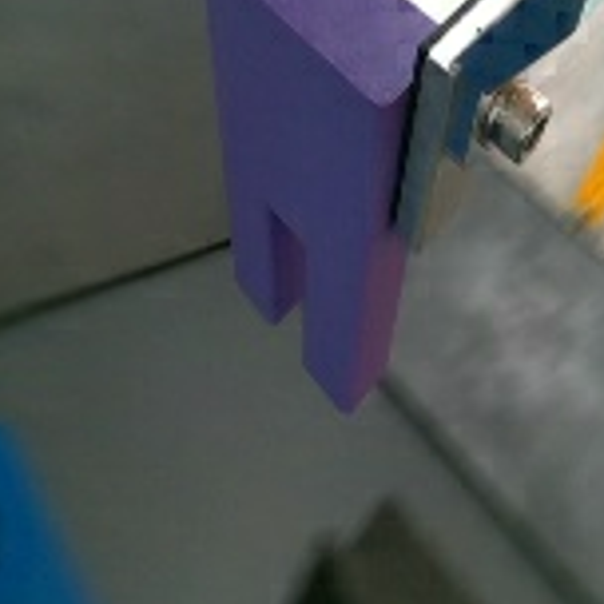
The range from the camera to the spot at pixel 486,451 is 557 mm.
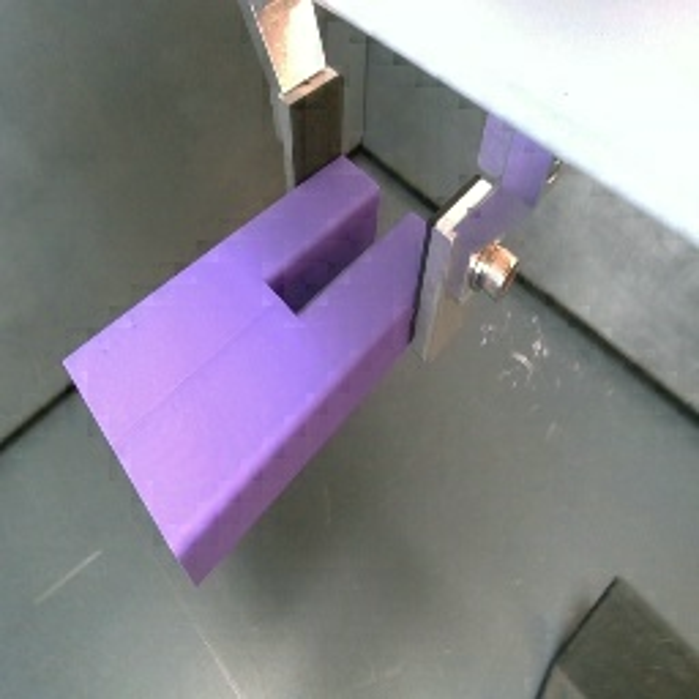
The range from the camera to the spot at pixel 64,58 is 223 mm.
